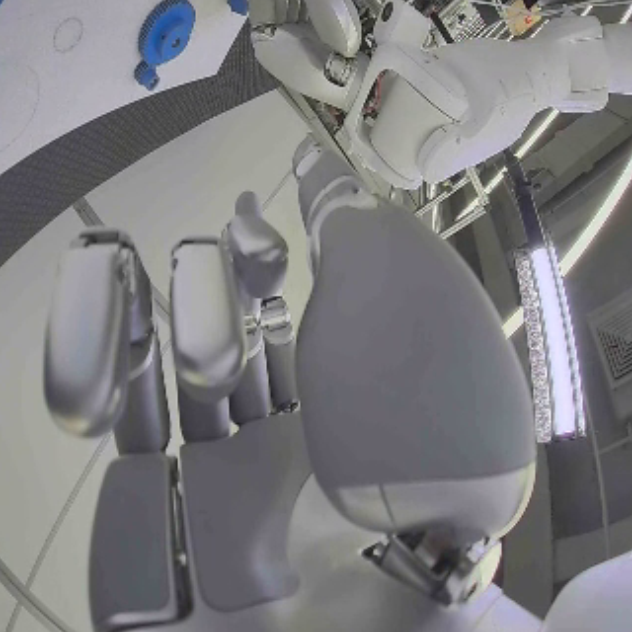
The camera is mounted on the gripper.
1. Depth order question: does the gear at (166, 28) come after the spot at pixel (277, 198) going away from the camera?
[A] Yes [B] No
[B]
2. Please report the distance between the lens and the spot at pixel (488, 269).
[A] 0.76 m [B] 2.52 m [C] 1.38 m
[B]
3. What's the camera depth reading for the spot at pixel (241, 174)?
[A] 1.22 m [B] 0.76 m
[A]
4. Checking: how far is the spot at pixel (206, 170) from my camera right now?
[A] 0.28 m [B] 0.55 m [C] 0.14 m [D] 1.10 m
[D]
5. Depth to the spot at pixel (496, 218), please.
[A] 0.55 m [B] 2.48 m [C] 1.16 m
[B]
6. Figure out whether the spot at pixel (188, 111) or the spot at pixel (490, 287) is nearer the camera.
[A] the spot at pixel (490, 287) [B] the spot at pixel (188, 111)
[B]
7. Between the spot at pixel (188, 111) and the gear at (166, 28), how far is it?
[A] 0.13 m [B] 0.24 m
[B]
